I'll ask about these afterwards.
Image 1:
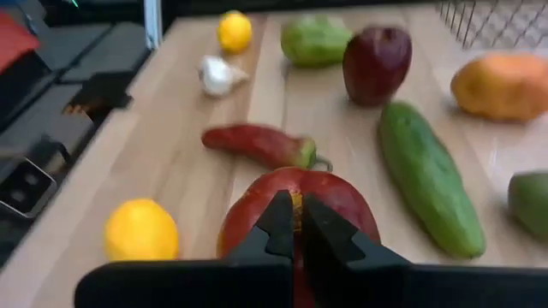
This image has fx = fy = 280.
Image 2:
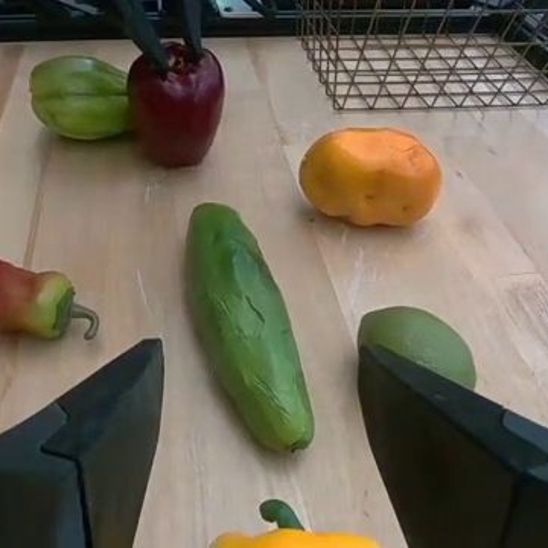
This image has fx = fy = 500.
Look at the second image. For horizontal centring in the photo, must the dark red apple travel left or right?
right
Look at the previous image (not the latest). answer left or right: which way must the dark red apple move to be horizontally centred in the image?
left
